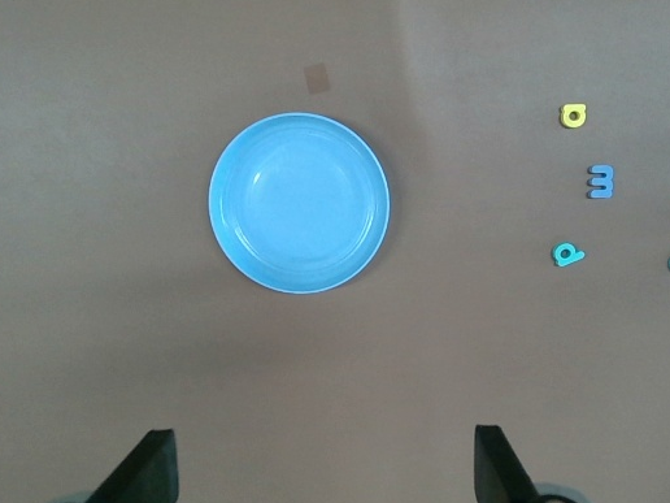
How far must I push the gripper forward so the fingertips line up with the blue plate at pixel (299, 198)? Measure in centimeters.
Around 41.2 centimeters.
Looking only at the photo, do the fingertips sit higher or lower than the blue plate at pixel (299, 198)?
Lower.
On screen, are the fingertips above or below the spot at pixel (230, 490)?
Above.
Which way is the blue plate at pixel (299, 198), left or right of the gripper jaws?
Left.
